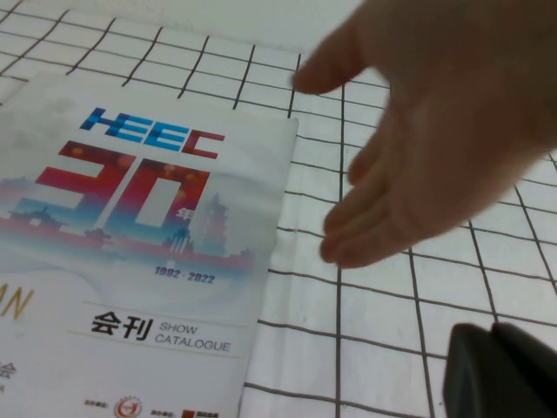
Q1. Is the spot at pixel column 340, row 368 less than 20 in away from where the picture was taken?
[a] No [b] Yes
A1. b

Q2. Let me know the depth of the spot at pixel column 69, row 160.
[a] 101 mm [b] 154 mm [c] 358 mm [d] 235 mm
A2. c

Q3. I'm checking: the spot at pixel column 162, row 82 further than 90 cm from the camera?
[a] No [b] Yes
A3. a

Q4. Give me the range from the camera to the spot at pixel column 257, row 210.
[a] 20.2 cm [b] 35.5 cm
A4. b

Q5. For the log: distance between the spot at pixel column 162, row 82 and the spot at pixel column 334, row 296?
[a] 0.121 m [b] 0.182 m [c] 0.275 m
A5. c

